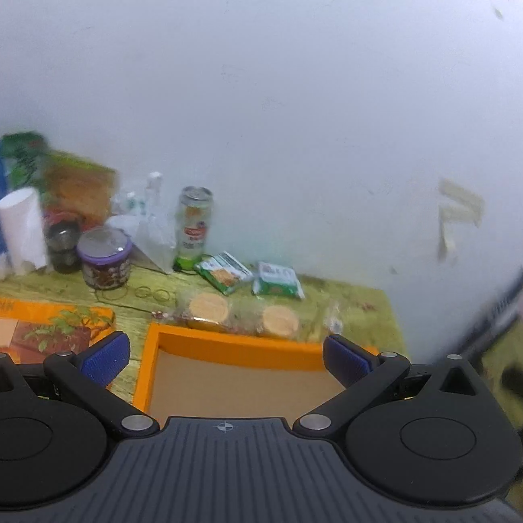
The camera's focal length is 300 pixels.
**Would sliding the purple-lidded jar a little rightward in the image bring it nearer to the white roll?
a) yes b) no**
b)

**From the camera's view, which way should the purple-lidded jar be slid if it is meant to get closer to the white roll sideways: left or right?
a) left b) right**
a)

